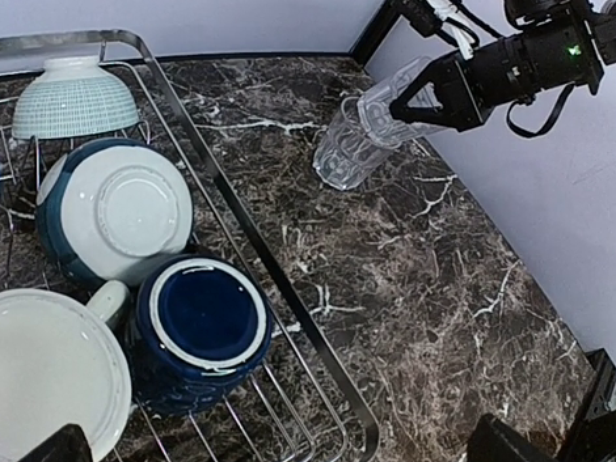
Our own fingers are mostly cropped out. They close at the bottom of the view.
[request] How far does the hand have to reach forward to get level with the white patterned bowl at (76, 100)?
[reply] The remaining forward travel before the fingers are even with the white patterned bowl at (76, 100) is 24.9 centimetres.
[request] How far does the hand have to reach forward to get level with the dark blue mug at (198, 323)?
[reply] The remaining forward travel before the fingers are even with the dark blue mug at (198, 323) is 13.8 centimetres.
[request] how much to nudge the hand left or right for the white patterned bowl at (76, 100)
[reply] Taken left-right from the claw, the white patterned bowl at (76, 100) is located 14.7 centimetres left.
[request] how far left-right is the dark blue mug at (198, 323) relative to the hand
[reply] To line the gripper up with the dark blue mug at (198, 323), it needs to move 4.4 centimetres left.
